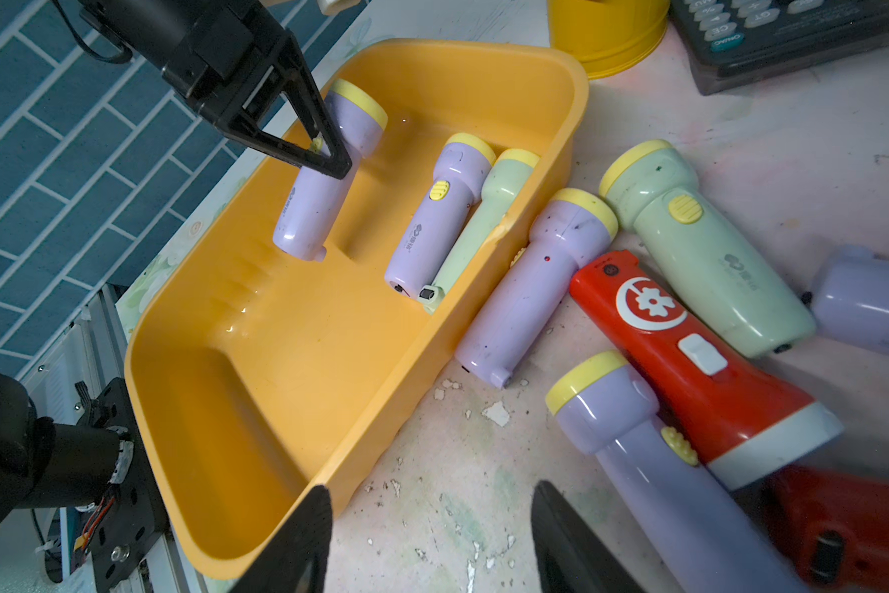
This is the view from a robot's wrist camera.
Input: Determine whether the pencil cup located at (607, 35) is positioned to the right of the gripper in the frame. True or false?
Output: True.
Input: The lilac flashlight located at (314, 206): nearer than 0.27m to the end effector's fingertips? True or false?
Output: True.
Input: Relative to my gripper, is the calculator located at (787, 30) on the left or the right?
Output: In the photo, the calculator located at (787, 30) is found to the right of the gripper.
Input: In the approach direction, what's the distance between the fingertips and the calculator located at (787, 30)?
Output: The fingertips would draw even with the calculator located at (787, 30) after a forward move of 20.0cm.
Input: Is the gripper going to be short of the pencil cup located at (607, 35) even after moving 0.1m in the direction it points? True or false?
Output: True.
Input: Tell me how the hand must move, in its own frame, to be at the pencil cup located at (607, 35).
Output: The TCP reaches the pencil cup located at (607, 35) after a tool-frame translation of 14.1cm to the right, 14.5cm up and 25.7cm forward.
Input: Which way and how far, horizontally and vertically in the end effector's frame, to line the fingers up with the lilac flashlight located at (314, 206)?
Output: In the gripper frame, pointing the fingers straight at the lilac flashlight located at (314, 206) calls for a shift of 8.1cm to the left and 3.7cm up.
